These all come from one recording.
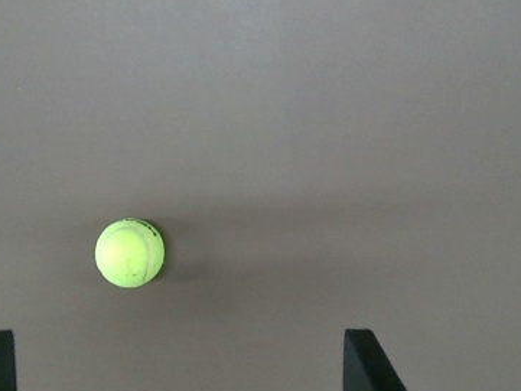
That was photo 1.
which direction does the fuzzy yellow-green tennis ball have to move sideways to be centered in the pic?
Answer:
Right.
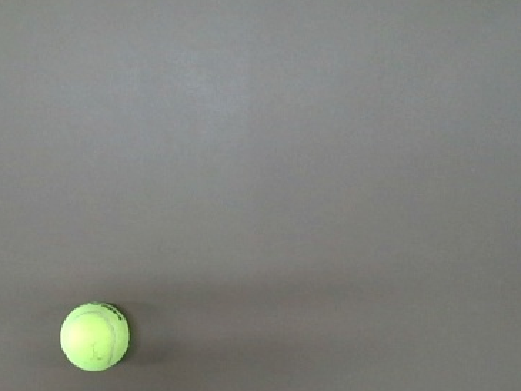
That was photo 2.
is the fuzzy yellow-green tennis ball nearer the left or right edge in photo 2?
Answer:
Left.
